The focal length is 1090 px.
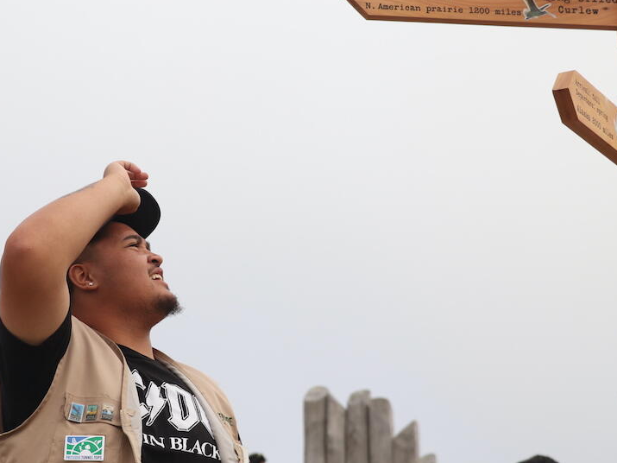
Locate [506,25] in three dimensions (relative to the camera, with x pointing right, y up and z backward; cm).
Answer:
(81, 85, -455)

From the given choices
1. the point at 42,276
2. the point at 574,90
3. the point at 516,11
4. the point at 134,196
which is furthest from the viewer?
the point at 516,11

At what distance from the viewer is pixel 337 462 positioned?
928 cm

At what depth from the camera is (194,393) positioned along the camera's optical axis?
10.4 ft

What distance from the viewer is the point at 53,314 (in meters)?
2.72

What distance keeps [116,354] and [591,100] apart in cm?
192

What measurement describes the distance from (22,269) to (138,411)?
519 millimetres

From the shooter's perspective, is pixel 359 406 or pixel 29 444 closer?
pixel 29 444

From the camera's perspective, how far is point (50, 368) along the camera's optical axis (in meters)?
2.79

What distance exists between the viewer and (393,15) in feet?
14.1

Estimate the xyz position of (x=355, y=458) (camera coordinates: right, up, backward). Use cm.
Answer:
(40, -194, -940)

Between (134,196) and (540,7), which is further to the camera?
(540,7)

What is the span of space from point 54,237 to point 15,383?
1.31 feet

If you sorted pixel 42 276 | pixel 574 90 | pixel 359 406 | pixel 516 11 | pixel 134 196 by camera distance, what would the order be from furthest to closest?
pixel 359 406 > pixel 516 11 > pixel 574 90 > pixel 134 196 > pixel 42 276

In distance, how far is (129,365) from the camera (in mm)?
3131

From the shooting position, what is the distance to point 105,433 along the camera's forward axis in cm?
278

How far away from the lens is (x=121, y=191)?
122 inches

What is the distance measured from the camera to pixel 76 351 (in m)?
2.91

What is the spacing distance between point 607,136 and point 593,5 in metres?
0.93

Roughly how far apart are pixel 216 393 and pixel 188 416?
0.32 m

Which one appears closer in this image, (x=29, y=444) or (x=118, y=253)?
(x=29, y=444)

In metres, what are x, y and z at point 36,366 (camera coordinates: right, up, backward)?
(-0.69, -0.35, -2.76)

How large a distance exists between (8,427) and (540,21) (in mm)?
2843
